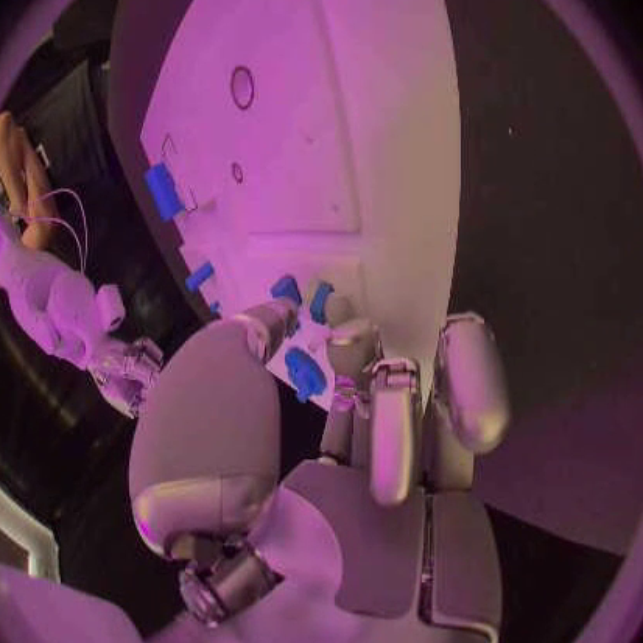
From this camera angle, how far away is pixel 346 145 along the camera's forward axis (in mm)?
86

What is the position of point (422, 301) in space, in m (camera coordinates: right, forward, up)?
(0.056, 0.110, 0.010)

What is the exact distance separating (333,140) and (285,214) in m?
0.05

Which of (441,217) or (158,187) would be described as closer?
(441,217)

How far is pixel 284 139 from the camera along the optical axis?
9.8 cm

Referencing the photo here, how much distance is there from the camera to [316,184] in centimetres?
10.4

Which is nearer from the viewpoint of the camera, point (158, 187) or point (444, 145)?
point (444, 145)

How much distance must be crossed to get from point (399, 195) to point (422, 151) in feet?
0.07

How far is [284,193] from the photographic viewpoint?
12.0 cm

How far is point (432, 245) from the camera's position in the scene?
0.301 ft

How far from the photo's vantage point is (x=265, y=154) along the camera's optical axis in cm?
11.1

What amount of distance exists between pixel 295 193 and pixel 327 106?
0.05 metres

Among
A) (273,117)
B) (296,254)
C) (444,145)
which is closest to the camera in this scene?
(444,145)

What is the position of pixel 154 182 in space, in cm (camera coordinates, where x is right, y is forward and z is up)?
(-19.8, 18.9, 13.9)

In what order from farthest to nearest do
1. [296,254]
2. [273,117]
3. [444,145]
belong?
1. [296,254]
2. [273,117]
3. [444,145]

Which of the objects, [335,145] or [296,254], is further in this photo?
[296,254]

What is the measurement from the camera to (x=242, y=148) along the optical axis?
0.12 m

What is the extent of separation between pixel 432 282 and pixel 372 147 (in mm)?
60

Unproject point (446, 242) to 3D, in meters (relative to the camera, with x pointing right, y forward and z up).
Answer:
(0.058, 0.087, 0.030)

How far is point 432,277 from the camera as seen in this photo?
100 millimetres

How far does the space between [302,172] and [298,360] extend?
165mm

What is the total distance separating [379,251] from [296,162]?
5.9cm

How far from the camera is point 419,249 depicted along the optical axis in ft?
0.32
